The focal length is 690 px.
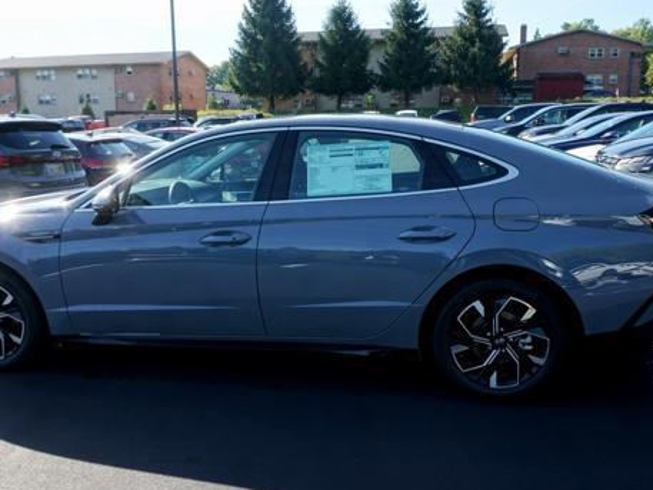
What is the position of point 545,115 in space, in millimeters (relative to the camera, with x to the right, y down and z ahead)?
(7421, -4415, 23626)

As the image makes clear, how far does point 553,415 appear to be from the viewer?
3.80 metres

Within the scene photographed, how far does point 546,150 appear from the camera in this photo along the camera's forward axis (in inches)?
162

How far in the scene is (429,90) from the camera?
60.5 meters

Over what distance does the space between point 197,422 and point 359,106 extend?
197 ft

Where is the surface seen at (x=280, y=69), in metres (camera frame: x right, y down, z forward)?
(-3.67, -14.12, 55.68)

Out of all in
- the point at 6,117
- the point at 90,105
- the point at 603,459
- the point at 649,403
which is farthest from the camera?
the point at 90,105

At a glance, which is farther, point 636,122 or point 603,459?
point 636,122

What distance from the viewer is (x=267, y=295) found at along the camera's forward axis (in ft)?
13.2

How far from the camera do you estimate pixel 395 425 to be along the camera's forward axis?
3747 millimetres

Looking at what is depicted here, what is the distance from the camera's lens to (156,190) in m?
4.29

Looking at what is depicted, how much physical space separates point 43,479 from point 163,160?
195 cm

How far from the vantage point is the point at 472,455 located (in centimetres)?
340

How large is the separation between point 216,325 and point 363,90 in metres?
55.1

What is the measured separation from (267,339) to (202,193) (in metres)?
0.97

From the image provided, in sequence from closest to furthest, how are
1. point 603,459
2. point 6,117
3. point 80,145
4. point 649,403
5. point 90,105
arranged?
point 603,459 < point 649,403 < point 6,117 < point 80,145 < point 90,105

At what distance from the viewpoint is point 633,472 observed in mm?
3208

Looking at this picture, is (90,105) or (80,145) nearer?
(80,145)

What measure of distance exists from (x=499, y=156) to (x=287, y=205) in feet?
4.06

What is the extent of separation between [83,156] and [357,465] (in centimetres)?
1242

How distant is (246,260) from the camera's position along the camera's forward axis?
13.2 ft

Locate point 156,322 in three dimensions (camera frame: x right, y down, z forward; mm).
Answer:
(-1045, 474, 4263)

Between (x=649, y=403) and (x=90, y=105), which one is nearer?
(x=649, y=403)
